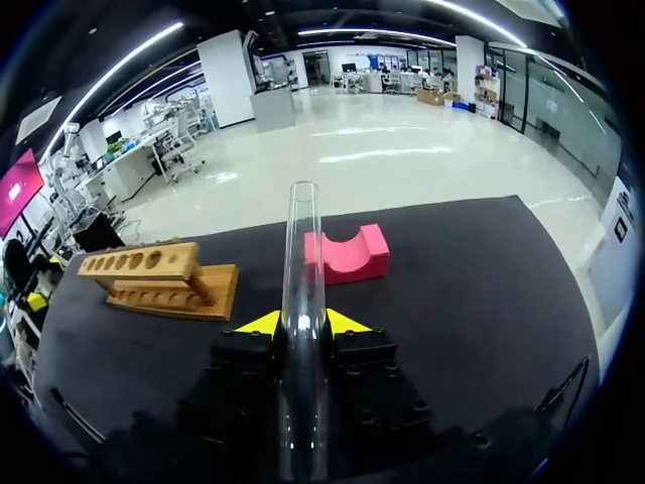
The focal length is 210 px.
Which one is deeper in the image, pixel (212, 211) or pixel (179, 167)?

Pixel (179, 167).

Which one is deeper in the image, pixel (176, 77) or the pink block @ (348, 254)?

Pixel (176, 77).

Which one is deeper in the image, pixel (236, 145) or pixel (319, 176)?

Pixel (236, 145).

